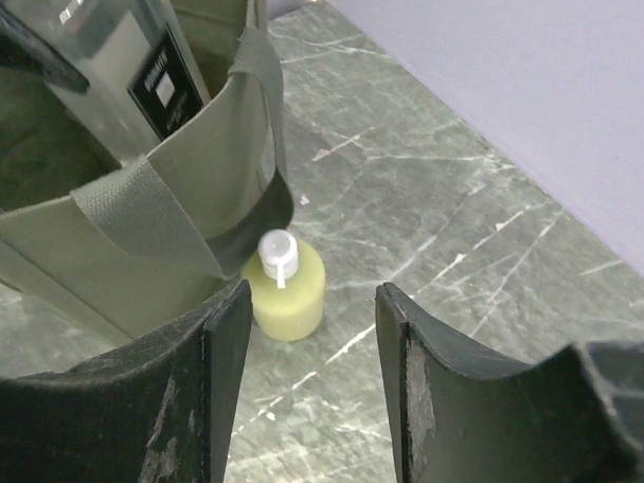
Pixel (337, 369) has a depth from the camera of 0.45 metres.
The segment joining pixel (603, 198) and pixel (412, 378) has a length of 0.52 metres.
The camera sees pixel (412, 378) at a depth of 0.09 metres.
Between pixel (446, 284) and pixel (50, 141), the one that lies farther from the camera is pixel (446, 284).
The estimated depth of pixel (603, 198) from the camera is 0.49 metres.
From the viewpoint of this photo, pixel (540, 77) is 0.48 metres away.
